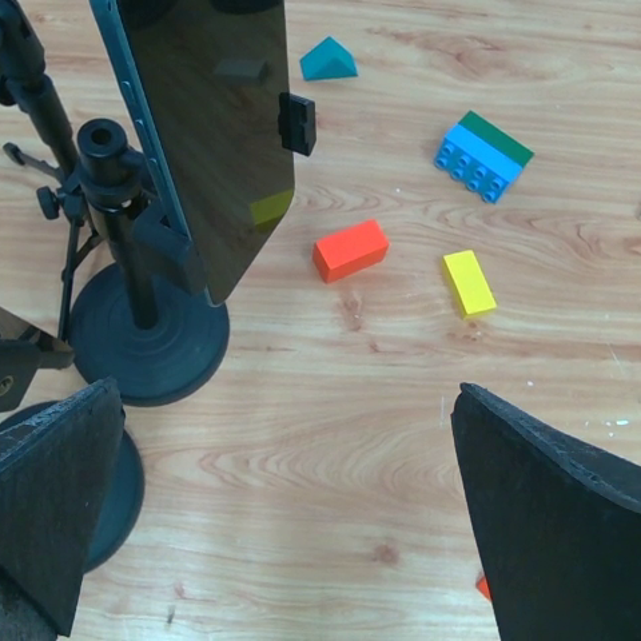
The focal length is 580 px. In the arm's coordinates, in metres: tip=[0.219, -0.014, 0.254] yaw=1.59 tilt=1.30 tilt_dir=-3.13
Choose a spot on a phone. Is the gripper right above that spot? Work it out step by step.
Phone: at (196, 50)
Going straight down, the gripper lands at: (269, 503)
Error right in the picture ≈ -0.026 m
Error up in the picture ≈ 0.086 m
Picture right, in the arm's axes = (cos(yaw), sin(yaw)) = (cos(1.59), sin(1.59)) = (-0.019, 1.000)
Picture up, in the arm's axes = (-sin(yaw), cos(yaw)) = (-1.000, -0.019)
Move = error right × picture right + error up × picture up = -0.026 × (-0.019, 1.000) + 0.086 × (-1.000, -0.019) = (-0.086, -0.028) m
Goal = tip + move = (0.219, -0.014) + (-0.086, -0.028) = (0.133, -0.042) m
Distance to move = √((-0.086)² + (-0.028)²) = 0.090 m
Lined up (within 0.02 m)? 0.090 ≥ 0.02, so no
